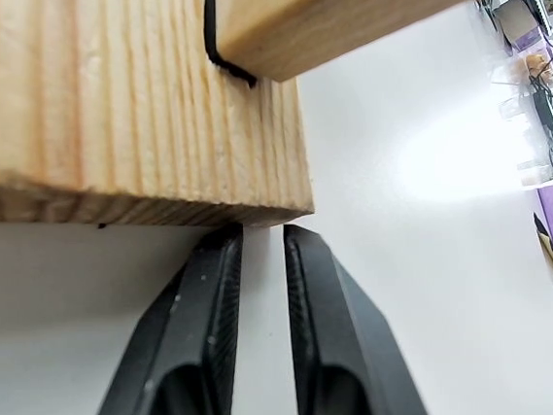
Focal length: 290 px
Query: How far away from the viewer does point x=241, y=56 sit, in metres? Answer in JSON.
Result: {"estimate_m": 0.076}
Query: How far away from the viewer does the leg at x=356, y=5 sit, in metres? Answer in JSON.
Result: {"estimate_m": 0.058}
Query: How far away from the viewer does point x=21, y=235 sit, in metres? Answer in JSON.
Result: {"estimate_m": 0.066}
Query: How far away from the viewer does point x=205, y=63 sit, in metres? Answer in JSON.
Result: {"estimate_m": 0.075}
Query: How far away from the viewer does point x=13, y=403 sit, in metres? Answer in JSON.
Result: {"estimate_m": 0.060}
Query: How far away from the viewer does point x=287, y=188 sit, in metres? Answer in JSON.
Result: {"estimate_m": 0.087}
